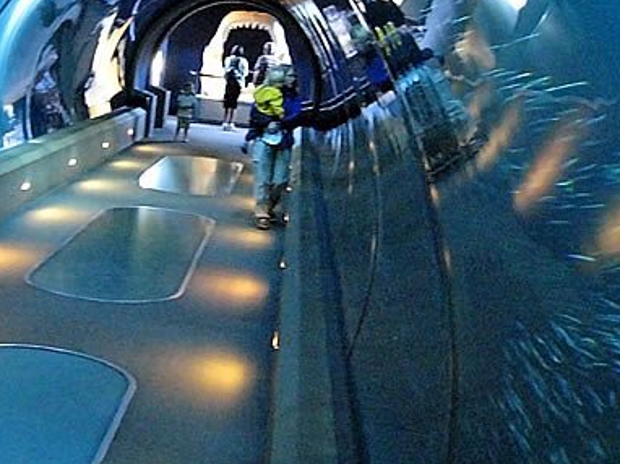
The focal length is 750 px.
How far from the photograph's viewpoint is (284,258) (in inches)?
332

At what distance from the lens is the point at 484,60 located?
3283 millimetres

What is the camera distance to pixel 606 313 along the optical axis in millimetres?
1720

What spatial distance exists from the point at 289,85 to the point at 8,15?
14.0ft

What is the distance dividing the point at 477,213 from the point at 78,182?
33.8 feet

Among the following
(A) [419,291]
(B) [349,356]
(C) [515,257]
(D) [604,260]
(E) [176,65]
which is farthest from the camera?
(E) [176,65]

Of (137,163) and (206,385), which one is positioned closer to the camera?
(206,385)

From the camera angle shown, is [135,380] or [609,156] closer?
[609,156]

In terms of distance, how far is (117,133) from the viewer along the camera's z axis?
1539 cm

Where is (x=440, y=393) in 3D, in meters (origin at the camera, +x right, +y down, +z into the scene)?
(0.45, 0.56, 2.85)

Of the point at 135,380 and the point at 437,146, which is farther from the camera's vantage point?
the point at 135,380

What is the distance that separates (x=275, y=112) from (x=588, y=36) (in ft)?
27.7

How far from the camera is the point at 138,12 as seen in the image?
1762 cm

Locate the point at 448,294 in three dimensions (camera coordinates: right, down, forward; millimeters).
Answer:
(540, 233, 3136)

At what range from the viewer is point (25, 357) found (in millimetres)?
5572

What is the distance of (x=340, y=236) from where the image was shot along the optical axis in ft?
27.6

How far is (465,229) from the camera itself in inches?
124

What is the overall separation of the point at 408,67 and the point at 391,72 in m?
0.91

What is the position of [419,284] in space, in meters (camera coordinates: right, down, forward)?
(0.51, 0.24, 3.78)

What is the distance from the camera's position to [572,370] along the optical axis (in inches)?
72.6

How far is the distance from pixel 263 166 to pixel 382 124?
397 centimetres

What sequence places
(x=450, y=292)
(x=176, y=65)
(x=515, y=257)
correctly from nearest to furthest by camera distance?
1. (x=515, y=257)
2. (x=450, y=292)
3. (x=176, y=65)

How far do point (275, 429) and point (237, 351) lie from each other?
206cm
